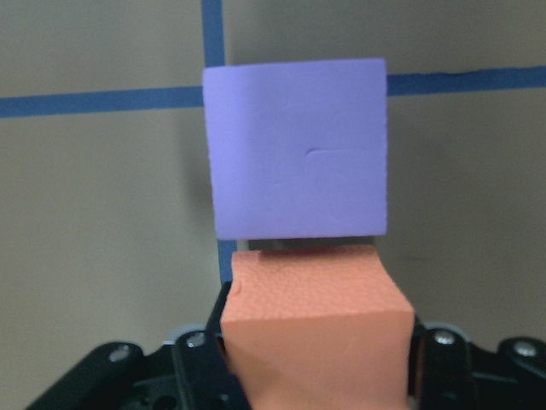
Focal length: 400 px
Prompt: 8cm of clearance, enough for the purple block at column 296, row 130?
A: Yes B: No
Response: A

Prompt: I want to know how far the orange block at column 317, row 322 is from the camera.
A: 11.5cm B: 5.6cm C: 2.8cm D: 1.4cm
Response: A

